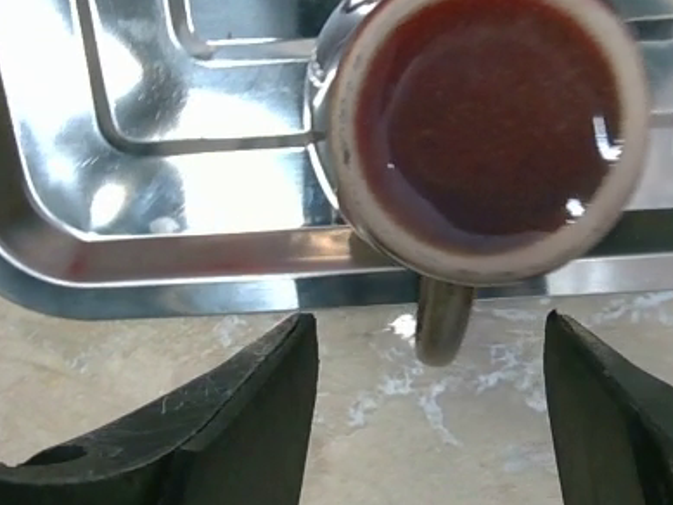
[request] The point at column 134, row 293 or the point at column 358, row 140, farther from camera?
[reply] point at column 134, row 293
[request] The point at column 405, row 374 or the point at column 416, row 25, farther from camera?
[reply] point at column 405, row 374
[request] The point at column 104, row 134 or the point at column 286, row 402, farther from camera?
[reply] point at column 104, row 134
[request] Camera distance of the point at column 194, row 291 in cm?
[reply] 18.4
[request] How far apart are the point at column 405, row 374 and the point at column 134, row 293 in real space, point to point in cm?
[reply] 7.6
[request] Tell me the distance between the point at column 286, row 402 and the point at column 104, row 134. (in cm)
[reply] 9.8
